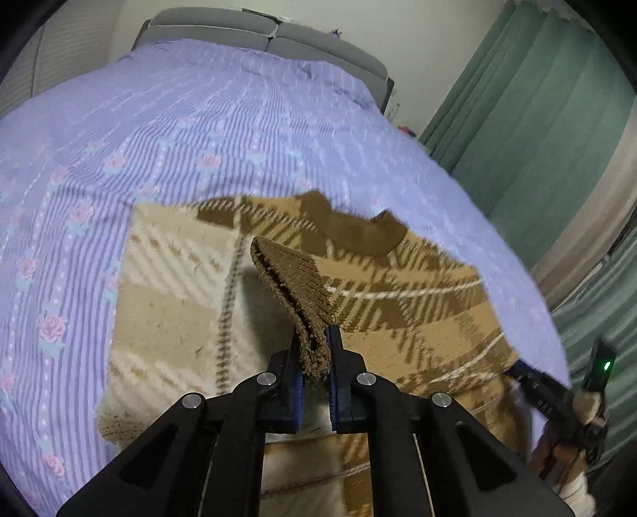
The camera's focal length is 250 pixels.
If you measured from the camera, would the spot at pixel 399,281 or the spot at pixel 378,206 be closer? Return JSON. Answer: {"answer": "spot at pixel 399,281"}
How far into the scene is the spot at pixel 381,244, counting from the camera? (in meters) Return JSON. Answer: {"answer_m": 0.249}
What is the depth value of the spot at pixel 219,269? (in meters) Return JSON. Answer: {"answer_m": 0.139}
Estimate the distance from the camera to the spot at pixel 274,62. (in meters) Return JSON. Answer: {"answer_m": 0.890}
